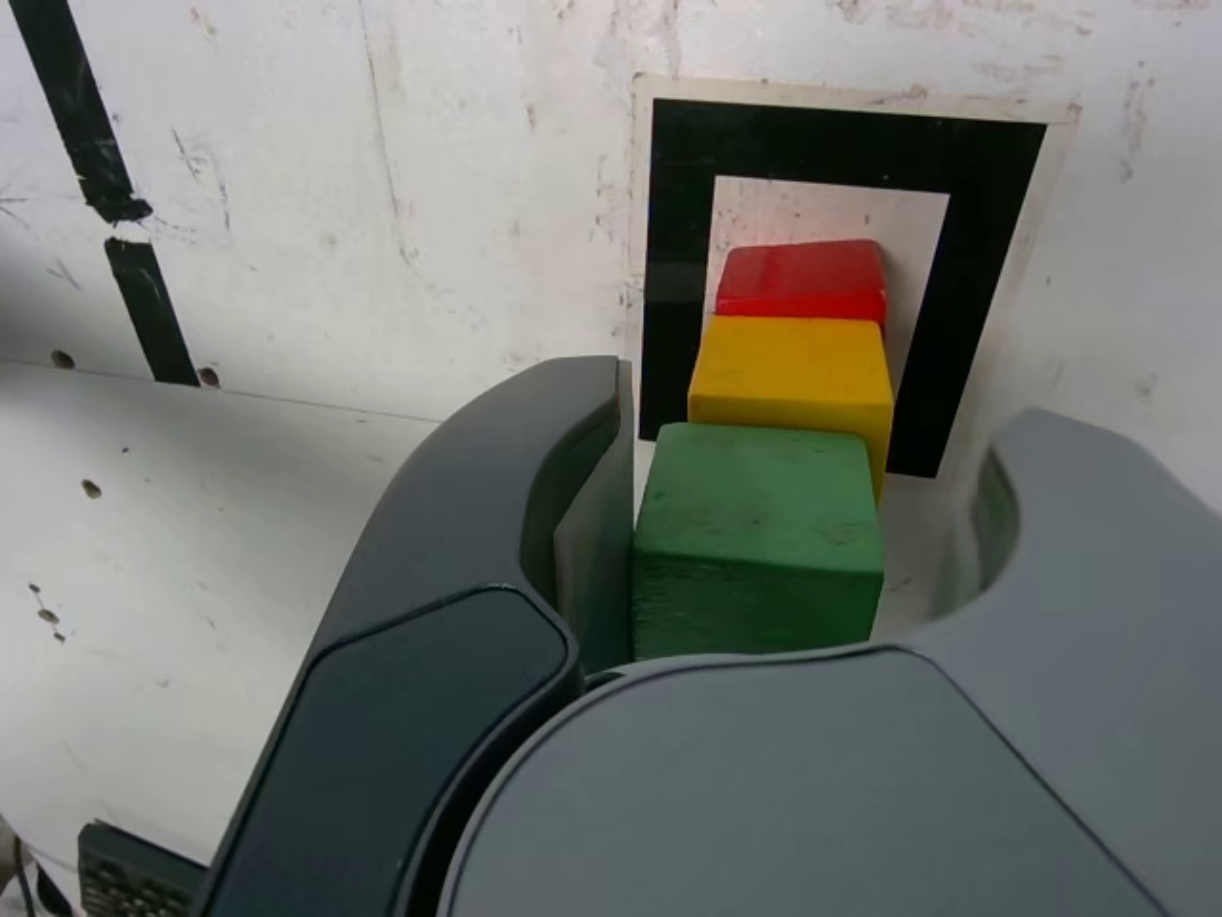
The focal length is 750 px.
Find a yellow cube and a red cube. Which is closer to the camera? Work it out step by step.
Yellow cube: at (793, 373), depth ≈ 15.0 cm
Red cube: at (802, 281), depth ≈ 18.2 cm
Depths: 15.0 < 18.2
Closer: yellow cube
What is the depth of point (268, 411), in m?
0.28
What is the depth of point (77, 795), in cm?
51.9
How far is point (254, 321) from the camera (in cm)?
26.1
